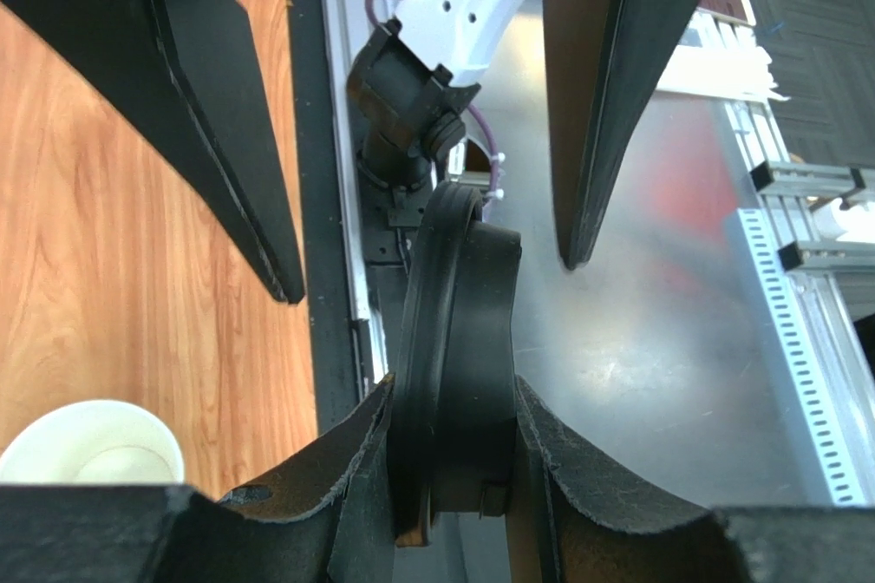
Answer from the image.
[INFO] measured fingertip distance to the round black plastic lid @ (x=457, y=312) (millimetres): 42
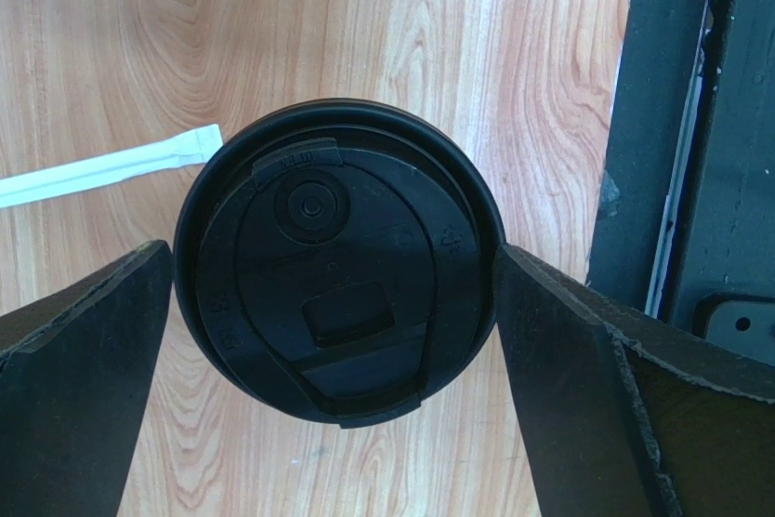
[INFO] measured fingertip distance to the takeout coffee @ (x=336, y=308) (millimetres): 11
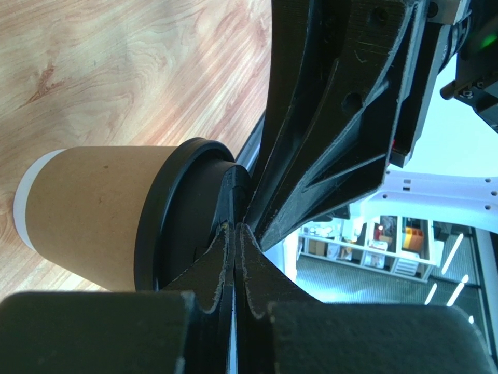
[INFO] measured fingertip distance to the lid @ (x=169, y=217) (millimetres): 35
